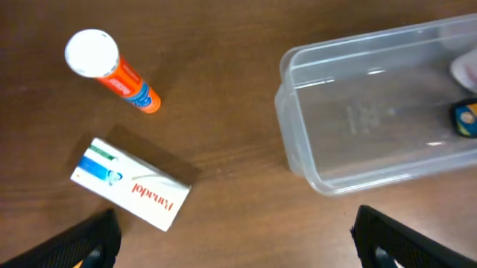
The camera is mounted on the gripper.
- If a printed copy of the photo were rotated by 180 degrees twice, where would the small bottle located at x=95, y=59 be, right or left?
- Left
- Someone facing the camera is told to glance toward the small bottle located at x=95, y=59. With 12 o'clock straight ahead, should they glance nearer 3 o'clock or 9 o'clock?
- 3 o'clock
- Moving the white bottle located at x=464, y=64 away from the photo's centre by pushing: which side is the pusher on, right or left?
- Left
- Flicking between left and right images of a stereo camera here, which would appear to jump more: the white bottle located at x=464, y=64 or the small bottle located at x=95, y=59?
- The small bottle
